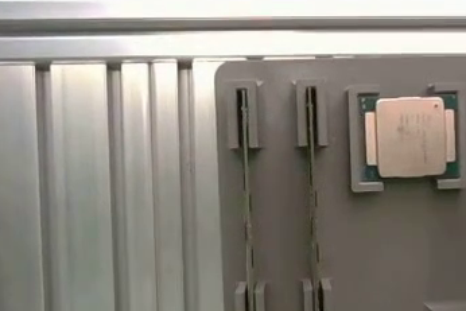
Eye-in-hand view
How wide does the square silver processor at (x=410, y=139) measure?
A) 1.7 in
B) 0.7 in
C) 0.4 in
D) 1.1 in
Answer:
A
